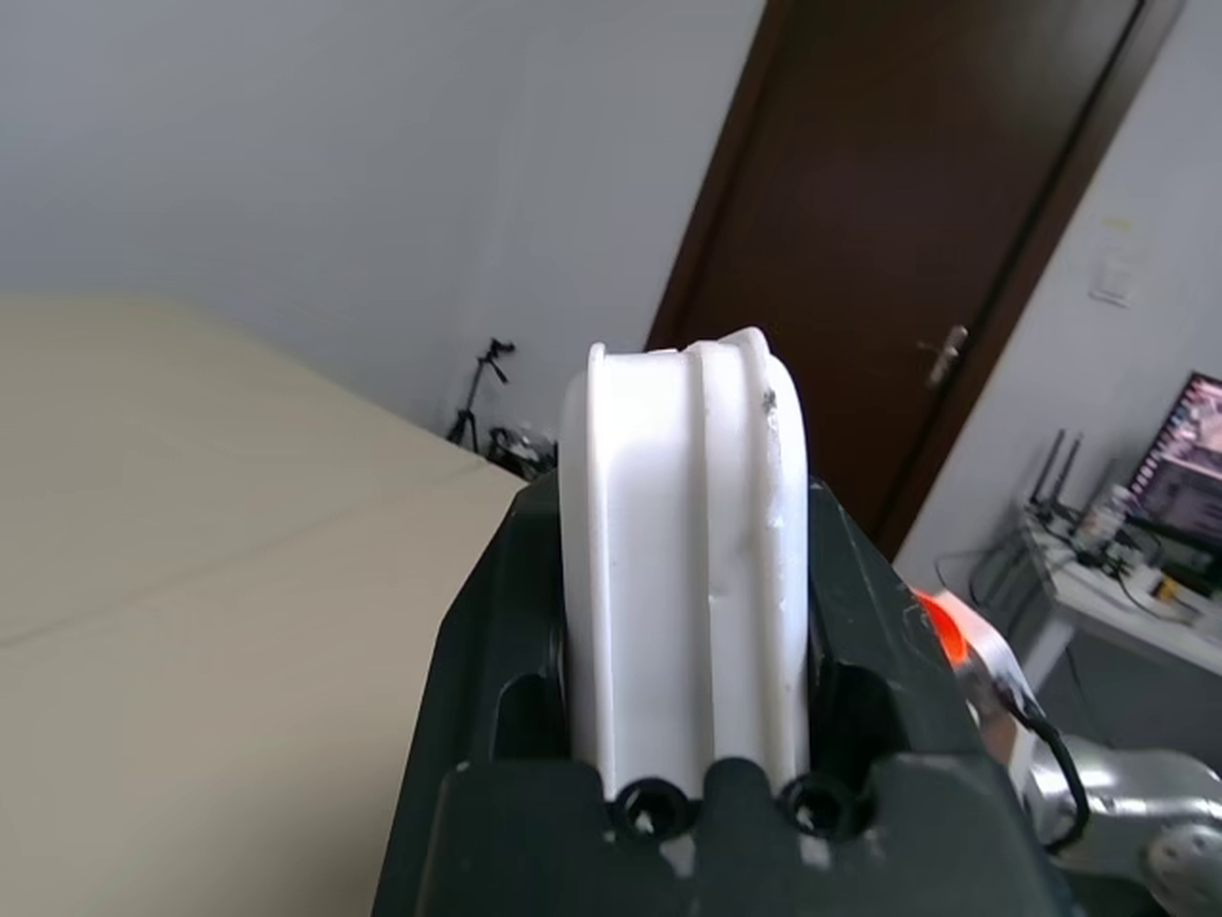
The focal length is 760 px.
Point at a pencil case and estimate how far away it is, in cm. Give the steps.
Location: (684, 478)
Opposite edges: (564, 571), (807, 560)
Span in the image = √((807 - 564)² + (571 - 560)²) = 243 px
Physical span ≈ 2.7 cm
Distance from the camera = focal length × physical span / span in the image = 760 × 2.7 / 243 = 8.4 cm
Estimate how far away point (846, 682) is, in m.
0.078
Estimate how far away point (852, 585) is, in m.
0.087
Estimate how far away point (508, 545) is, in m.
0.096
